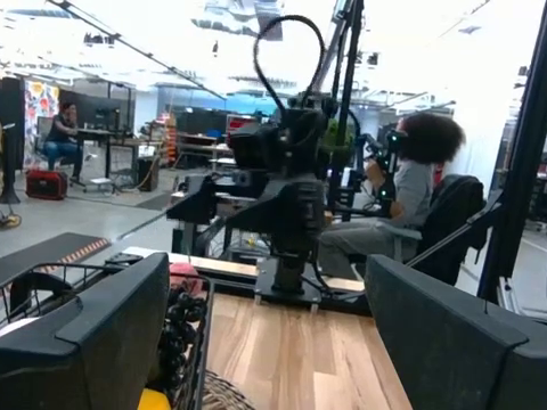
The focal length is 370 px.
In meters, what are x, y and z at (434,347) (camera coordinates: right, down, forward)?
(0.033, 0.029, 0.077)

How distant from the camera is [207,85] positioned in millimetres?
5356

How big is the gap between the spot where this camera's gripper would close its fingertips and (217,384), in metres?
0.40

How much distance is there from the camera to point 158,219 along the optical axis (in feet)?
13.58

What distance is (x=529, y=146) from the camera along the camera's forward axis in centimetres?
64.5

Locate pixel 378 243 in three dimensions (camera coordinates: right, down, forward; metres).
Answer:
(0.498, 0.183, 1.805)

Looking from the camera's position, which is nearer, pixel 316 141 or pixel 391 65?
pixel 316 141

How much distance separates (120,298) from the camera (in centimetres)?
7.2

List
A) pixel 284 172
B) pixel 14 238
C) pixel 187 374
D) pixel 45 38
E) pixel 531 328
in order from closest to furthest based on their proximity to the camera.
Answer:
pixel 531 328 → pixel 187 374 → pixel 284 172 → pixel 14 238 → pixel 45 38

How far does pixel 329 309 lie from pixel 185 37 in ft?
17.49

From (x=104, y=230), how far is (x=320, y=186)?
11.965 ft

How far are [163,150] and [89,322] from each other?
5.64m

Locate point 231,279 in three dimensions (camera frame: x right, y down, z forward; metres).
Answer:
(-0.089, 0.157, 0.771)

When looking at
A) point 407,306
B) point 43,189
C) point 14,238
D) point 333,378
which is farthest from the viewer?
point 43,189

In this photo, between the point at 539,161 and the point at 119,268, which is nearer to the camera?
the point at 539,161

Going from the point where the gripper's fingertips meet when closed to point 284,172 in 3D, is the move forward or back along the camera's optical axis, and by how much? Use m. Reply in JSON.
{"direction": "forward", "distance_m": 0.317}

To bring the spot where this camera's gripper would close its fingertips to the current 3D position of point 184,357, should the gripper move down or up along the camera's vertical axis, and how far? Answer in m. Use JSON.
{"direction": "down", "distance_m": 0.152}

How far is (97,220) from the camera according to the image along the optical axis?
391.5 centimetres

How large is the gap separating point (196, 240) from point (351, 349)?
58.58 inches

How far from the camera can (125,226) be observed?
384.5 cm

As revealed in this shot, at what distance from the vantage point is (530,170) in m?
0.65

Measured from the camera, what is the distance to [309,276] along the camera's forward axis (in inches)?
30.37

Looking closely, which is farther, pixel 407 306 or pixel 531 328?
pixel 407 306

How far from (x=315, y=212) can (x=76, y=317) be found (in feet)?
1.15

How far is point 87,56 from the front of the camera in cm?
511.7

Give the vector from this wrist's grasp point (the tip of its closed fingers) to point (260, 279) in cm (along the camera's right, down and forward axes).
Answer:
(-2.9, 13.3, 64.5)

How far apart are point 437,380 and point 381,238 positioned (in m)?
1.79
